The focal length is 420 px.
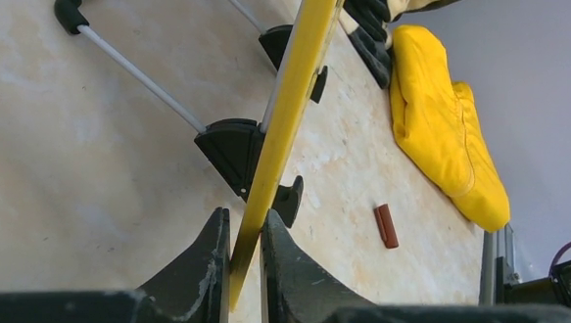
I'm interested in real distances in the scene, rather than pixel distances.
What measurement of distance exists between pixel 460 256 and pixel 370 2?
35.8cm

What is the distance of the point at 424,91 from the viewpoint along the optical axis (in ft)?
1.987

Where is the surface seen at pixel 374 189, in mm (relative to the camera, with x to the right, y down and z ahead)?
(88, 28, 434)

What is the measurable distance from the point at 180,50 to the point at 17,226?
161mm

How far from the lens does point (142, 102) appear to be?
0.226m

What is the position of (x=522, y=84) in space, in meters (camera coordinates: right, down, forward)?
(0.428, -0.140, 0.808)

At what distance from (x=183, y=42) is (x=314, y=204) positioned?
0.152m

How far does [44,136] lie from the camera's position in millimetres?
172

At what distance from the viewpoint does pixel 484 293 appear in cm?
58.3

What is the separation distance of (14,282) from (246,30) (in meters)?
0.272

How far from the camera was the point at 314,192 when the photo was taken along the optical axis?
0.335 meters

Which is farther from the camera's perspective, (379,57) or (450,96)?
(450,96)

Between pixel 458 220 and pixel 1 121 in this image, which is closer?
pixel 1 121

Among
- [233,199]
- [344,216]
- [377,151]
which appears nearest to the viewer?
[233,199]

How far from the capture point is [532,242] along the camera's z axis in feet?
2.926

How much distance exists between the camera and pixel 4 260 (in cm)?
14.1

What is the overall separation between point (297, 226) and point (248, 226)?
17.5 centimetres

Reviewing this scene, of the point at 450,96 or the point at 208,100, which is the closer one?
the point at 208,100

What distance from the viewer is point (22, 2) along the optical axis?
19.0 cm

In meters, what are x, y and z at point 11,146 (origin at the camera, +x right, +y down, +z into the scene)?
(-0.110, -0.006, 0.159)

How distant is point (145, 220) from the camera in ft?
0.644

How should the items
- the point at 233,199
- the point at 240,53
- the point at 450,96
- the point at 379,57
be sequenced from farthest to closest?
the point at 450,96 → the point at 379,57 → the point at 240,53 → the point at 233,199

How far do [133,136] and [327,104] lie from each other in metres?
0.253
